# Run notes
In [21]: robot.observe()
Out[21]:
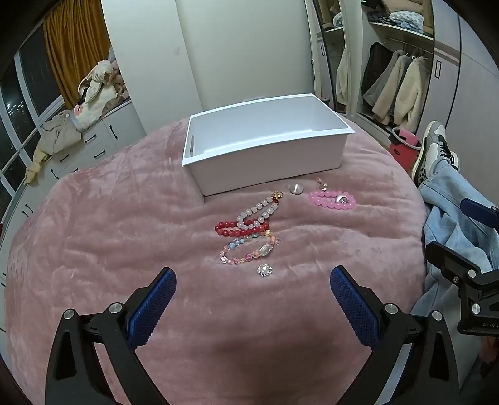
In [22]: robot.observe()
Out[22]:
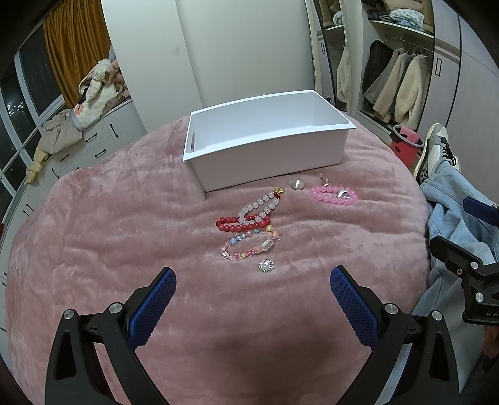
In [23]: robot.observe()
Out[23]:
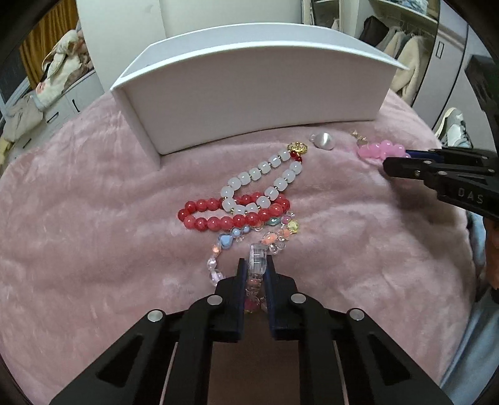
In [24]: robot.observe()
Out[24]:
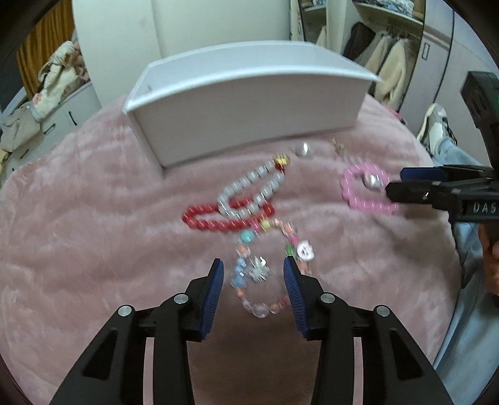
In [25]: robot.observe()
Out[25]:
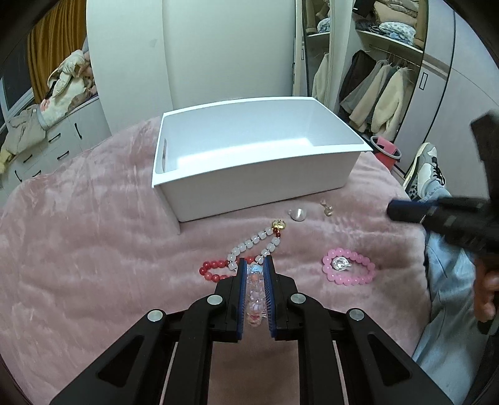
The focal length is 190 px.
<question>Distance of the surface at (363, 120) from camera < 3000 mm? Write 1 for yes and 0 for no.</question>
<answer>1</answer>
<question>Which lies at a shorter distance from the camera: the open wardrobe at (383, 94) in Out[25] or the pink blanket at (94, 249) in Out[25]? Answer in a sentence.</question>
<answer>Comparing the open wardrobe at (383, 94) in Out[25] with the pink blanket at (94, 249) in Out[25], the nearer to the camera is the pink blanket.</answer>
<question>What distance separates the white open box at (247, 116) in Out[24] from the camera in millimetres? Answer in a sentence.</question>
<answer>The scene depth at the white open box at (247, 116) in Out[24] is 181 mm.</answer>
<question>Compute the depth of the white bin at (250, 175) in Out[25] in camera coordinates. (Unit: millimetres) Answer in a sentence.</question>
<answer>The distance between the lens and the white bin at (250, 175) in Out[25] is 217 mm.</answer>
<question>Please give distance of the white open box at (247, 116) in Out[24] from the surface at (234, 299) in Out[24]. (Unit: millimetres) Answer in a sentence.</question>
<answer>The real-world distance between the white open box at (247, 116) in Out[24] and the surface at (234, 299) in Out[24] is approximately 174 mm.</answer>
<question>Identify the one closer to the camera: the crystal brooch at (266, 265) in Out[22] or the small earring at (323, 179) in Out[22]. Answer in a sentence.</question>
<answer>Between the crystal brooch at (266, 265) in Out[22] and the small earring at (323, 179) in Out[22], the lens is nearest to the crystal brooch.</answer>
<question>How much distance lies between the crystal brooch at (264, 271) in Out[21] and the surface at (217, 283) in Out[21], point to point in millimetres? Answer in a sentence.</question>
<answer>Going straight from the crystal brooch at (264, 271) in Out[21] to the surface at (217, 283) in Out[21] covers 69 mm.</answer>
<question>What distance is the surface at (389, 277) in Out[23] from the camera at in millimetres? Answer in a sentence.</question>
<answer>The distance between the camera and the surface at (389, 277) in Out[23] comes out to 113 mm.</answer>
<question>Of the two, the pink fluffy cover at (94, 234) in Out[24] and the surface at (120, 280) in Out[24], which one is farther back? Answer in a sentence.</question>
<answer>Seen from the camera, of the pink fluffy cover at (94, 234) in Out[24] and the surface at (120, 280) in Out[24] the further one is the pink fluffy cover at (94, 234) in Out[24].</answer>
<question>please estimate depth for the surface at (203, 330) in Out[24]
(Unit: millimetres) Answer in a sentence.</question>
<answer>The surface at (203, 330) in Out[24] appears at a camera distance of 66 mm.</answer>
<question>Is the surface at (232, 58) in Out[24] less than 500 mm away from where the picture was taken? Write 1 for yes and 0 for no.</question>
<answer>1</answer>
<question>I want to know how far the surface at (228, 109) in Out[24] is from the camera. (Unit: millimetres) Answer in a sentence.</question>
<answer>The distance between the lens and the surface at (228, 109) in Out[24] is 167 mm.</answer>
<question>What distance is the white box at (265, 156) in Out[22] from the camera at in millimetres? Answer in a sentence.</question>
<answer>The white box at (265, 156) in Out[22] is at a depth of 303 mm.</answer>
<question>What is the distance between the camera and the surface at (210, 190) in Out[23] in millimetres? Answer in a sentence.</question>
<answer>The surface at (210, 190) in Out[23] lies at roughly 156 mm from the camera.</answer>
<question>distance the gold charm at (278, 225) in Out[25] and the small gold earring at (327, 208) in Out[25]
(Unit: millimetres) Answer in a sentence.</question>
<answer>As the crow flies, the gold charm at (278, 225) in Out[25] to the small gold earring at (327, 208) in Out[25] is 89 mm.</answer>
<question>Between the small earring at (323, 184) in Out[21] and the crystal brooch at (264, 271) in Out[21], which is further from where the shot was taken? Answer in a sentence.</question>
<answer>For the crystal brooch at (264, 271) in Out[21] versus the small earring at (323, 184) in Out[21], the deeper object is the small earring.</answer>
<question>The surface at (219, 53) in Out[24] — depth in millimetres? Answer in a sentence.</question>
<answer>The distance between the camera and the surface at (219, 53) in Out[24] comes out to 219 mm.</answer>
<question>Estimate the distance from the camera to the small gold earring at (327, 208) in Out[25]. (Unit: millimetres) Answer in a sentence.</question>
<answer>The scene depth at the small gold earring at (327, 208) in Out[25] is 285 mm.</answer>
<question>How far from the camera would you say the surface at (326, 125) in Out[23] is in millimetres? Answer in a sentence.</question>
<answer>Seen from the camera, the surface at (326, 125) in Out[23] lies at a depth of 195 mm.</answer>
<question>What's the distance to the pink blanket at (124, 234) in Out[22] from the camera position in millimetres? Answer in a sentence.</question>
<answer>Seen from the camera, the pink blanket at (124, 234) in Out[22] lies at a depth of 321 mm.</answer>
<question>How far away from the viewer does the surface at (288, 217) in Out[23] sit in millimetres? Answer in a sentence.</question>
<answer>From where the picture was taken, the surface at (288, 217) in Out[23] is about 143 mm away.</answer>
